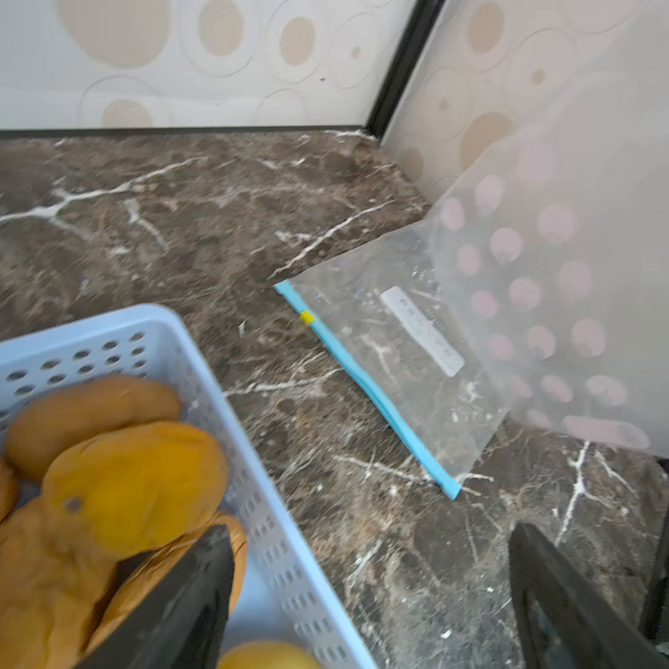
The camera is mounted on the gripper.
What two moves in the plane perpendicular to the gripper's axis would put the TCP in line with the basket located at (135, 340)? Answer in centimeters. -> It's 15.1 centimeters left and 2.5 centimeters down.
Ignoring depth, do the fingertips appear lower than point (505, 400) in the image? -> Yes.
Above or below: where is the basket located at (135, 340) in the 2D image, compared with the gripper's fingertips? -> In the 2D image, the basket located at (135, 340) is above the gripper's fingertips.
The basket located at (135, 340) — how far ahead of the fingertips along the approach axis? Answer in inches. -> Estimated 6.0 inches.
